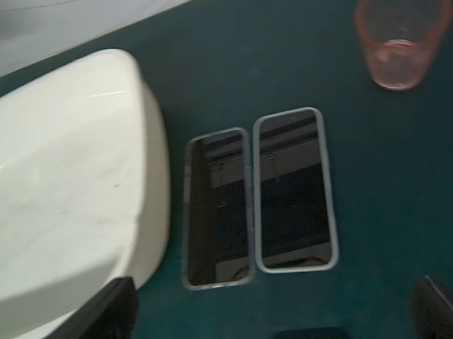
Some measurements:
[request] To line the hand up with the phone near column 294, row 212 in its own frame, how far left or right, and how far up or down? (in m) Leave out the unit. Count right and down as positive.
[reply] [0.027, 0.106]
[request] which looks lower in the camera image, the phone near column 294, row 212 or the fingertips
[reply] the fingertips
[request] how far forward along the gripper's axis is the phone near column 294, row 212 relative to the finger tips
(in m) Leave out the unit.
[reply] 0.161
